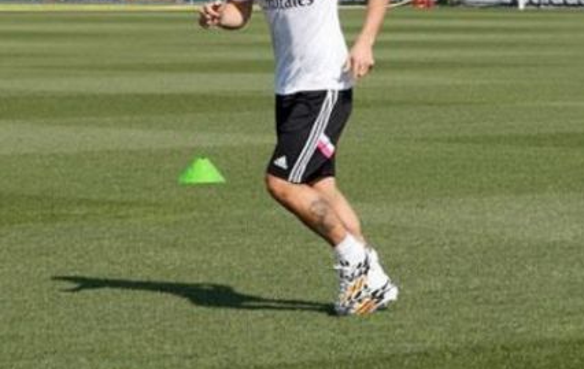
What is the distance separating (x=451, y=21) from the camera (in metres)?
66.1

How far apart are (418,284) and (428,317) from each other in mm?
1142

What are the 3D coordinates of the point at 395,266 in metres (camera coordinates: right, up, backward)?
(0.52, -0.41, -11.58)

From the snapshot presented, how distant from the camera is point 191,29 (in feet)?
188

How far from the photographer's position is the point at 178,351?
8763mm

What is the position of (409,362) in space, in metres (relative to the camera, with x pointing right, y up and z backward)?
(0.43, -0.65, -8.42)

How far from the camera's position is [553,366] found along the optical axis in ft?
27.1

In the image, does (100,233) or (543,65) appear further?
(543,65)

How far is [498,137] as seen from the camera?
69.6 ft

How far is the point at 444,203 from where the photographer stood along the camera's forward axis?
586 inches

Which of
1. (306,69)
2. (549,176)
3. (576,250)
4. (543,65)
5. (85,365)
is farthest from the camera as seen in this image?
(543,65)

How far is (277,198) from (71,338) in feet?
5.10

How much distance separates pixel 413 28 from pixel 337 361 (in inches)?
2006

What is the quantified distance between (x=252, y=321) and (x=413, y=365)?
55.4 inches

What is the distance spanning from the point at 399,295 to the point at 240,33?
43.7 metres

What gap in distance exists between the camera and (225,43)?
156 ft

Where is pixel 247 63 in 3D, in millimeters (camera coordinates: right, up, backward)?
(-735, 1991, -38197)

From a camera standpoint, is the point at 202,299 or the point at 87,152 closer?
the point at 202,299

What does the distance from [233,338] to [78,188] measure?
702cm

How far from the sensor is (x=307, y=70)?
1021 cm

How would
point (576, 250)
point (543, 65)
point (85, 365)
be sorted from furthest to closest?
1. point (543, 65)
2. point (576, 250)
3. point (85, 365)

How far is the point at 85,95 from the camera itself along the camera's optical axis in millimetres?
28750
